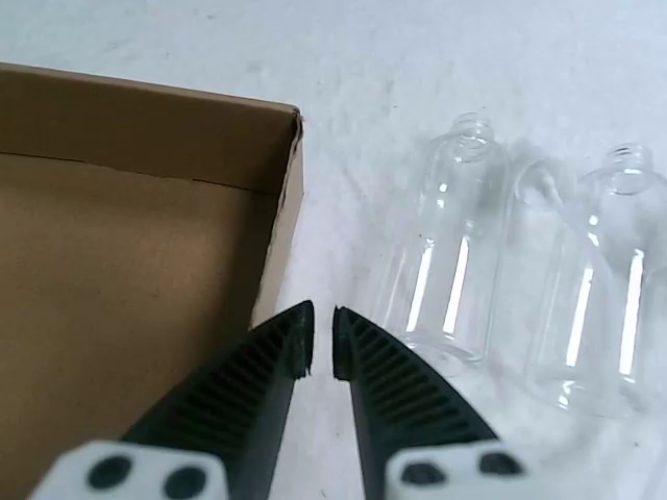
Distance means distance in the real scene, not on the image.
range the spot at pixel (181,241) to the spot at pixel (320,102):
101mm
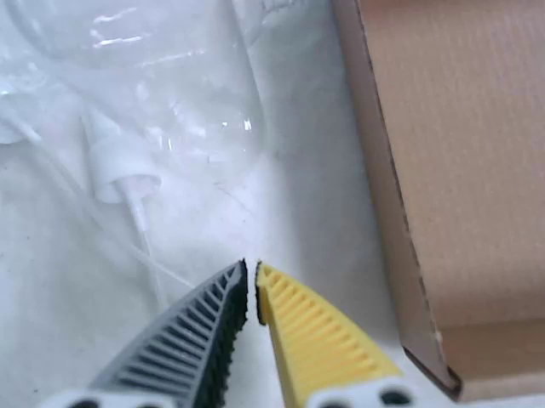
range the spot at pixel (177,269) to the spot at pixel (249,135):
60mm
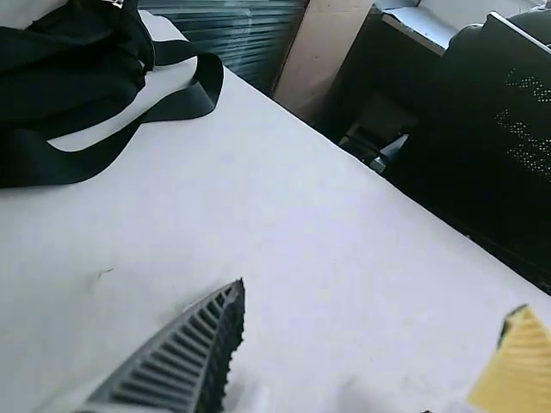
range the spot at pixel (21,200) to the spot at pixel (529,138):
614mm
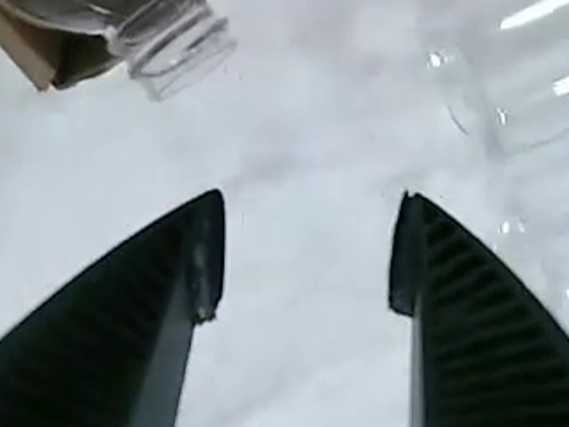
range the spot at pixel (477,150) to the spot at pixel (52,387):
165mm
